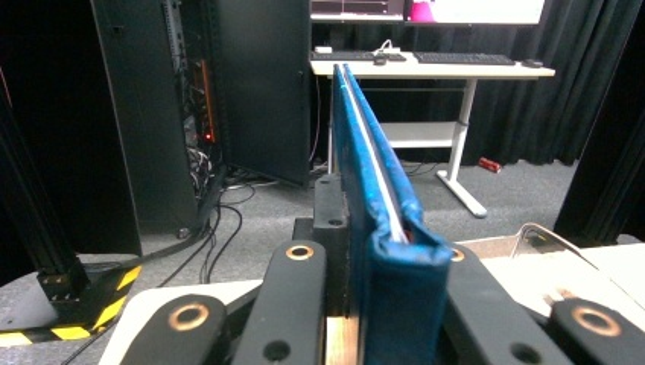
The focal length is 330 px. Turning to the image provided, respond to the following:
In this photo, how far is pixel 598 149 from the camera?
48.15 inches

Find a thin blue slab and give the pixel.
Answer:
(373, 199)

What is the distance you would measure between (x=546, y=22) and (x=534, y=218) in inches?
45.33

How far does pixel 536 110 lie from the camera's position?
6.968 ft

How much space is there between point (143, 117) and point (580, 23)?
7.930 ft

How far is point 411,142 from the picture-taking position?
1884 mm

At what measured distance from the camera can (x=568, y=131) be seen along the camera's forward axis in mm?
2253

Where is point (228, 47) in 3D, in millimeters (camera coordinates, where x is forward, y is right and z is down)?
(1627, -463, -669)

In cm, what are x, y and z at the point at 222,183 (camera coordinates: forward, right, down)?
(188.5, -56.9, 0.3)

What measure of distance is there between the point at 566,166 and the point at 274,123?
6.794ft

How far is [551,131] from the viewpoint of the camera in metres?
2.20

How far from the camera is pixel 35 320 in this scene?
1.10 meters

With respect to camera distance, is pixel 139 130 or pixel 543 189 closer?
pixel 139 130

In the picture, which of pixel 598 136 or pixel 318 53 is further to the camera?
pixel 318 53

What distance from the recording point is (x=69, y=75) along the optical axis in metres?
0.93

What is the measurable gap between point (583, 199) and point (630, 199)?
140mm

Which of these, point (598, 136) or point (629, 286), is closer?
point (629, 286)

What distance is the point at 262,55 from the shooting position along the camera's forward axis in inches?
59.93
